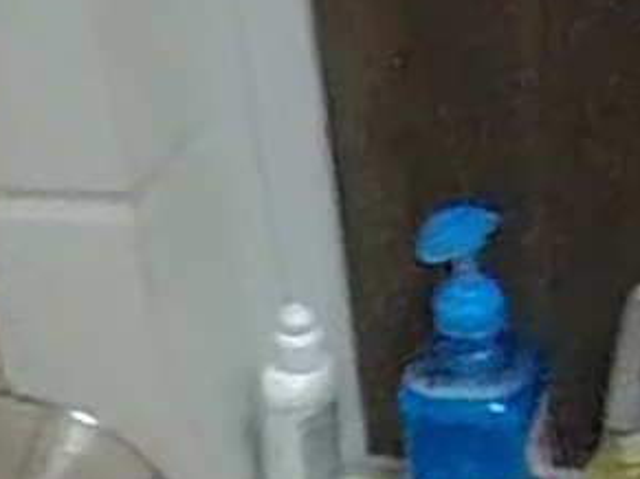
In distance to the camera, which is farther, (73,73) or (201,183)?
(201,183)

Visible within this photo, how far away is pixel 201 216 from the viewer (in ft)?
2.493

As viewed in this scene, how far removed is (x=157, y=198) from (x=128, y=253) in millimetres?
32

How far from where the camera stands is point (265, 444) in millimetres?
812

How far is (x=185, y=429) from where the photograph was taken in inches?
30.93

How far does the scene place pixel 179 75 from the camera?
0.743 meters

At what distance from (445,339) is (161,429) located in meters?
0.161

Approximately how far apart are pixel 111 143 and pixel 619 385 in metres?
0.278

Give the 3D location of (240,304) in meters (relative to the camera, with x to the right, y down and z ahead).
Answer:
(-0.043, 0.037, 0.796)

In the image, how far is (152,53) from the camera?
0.724 metres

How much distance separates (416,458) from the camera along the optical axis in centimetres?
75.8

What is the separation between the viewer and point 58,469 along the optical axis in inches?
28.80

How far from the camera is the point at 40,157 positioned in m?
0.690

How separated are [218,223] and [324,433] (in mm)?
139

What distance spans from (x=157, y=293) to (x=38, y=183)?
84 millimetres

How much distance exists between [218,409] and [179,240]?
0.113 meters

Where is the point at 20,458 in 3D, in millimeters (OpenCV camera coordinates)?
(-150, 112, 728)

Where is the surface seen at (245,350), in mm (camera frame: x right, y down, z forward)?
(-42, 64, 806)

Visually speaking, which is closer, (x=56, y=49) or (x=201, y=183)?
(x=56, y=49)

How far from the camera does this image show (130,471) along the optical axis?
0.738m
